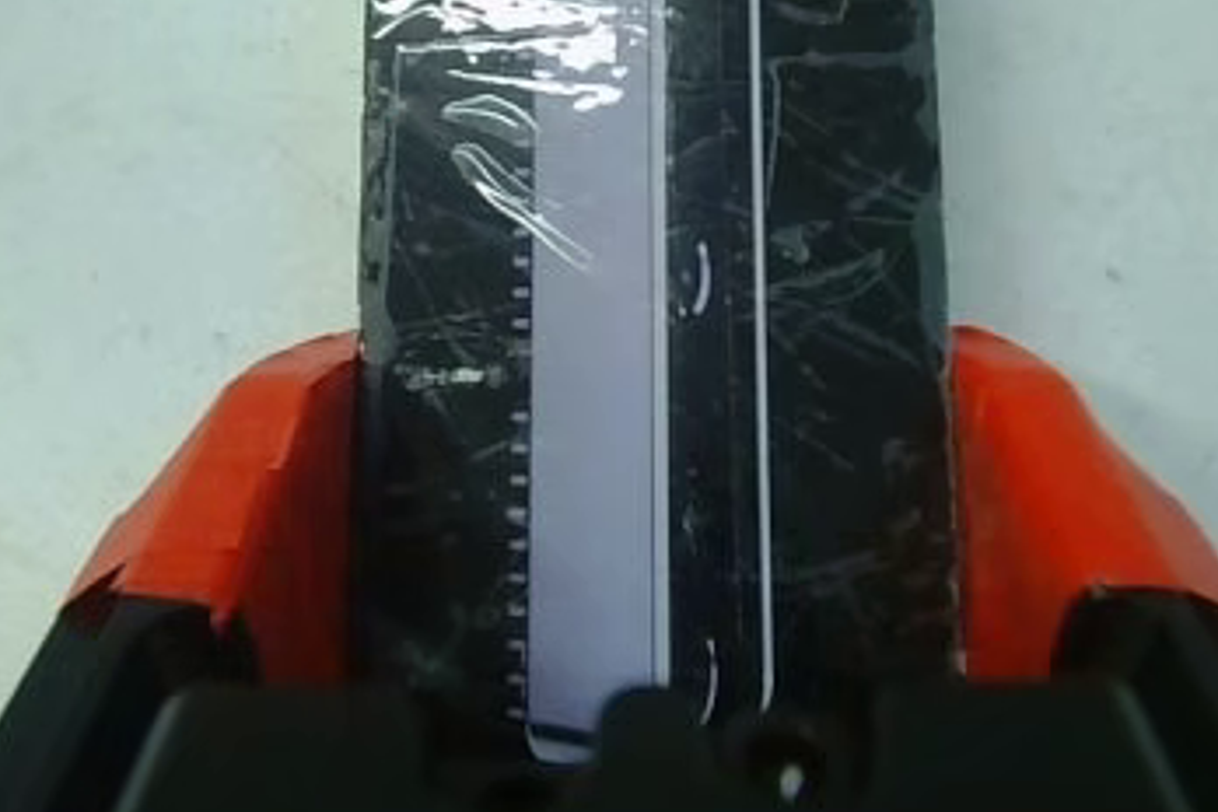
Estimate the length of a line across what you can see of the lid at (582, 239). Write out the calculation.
Real span ~ 5.7 cm
Edge pixels: (366, 249), (936, 225)
Span in the image = sqrt((936 - 366)**2 + (249 - 225)**2) = 571 px
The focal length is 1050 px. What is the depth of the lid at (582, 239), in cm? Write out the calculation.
Distance = focal length * real span / span in the image = 1050 * 5.7 / 571 = 10.5 cm
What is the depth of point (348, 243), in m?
0.123
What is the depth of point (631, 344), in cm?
10.2
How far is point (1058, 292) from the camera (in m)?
0.118
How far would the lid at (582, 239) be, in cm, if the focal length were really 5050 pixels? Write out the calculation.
Distance = focal length * real span / span in the image = 5050 * 5.7 / 571 = 50.4 cm
